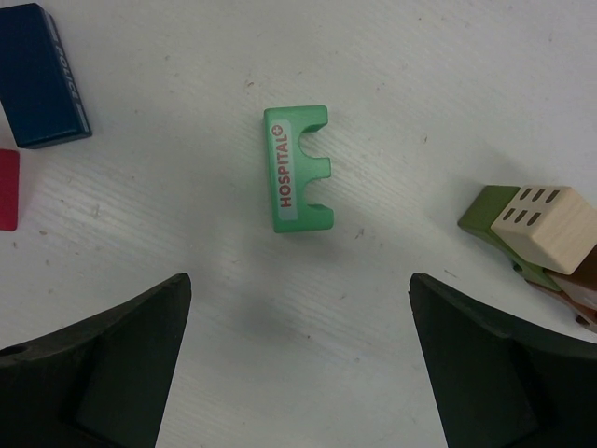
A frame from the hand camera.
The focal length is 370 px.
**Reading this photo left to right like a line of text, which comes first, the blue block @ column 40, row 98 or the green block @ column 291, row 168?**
the blue block

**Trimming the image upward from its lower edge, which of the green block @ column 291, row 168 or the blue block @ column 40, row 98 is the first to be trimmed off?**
the green block

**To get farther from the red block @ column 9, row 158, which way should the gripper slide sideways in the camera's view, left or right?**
right

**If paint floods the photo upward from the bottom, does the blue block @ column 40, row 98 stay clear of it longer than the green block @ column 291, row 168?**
yes

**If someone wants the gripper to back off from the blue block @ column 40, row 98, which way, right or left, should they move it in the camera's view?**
right

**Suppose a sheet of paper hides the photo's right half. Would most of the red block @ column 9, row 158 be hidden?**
no

